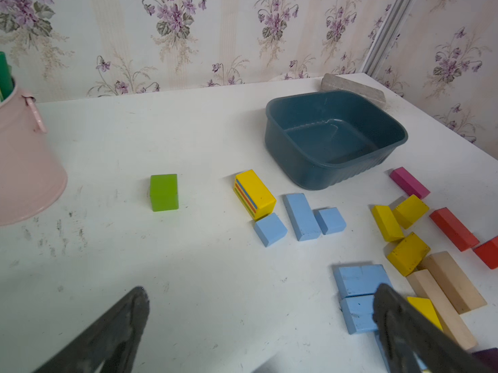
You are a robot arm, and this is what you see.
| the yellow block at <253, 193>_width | 4 cm |
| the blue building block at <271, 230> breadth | 3 cm |
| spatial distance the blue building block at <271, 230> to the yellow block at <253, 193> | 5 cm |
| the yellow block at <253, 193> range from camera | 29 cm |
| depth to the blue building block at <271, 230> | 27 cm |
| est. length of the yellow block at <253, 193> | 6 cm |
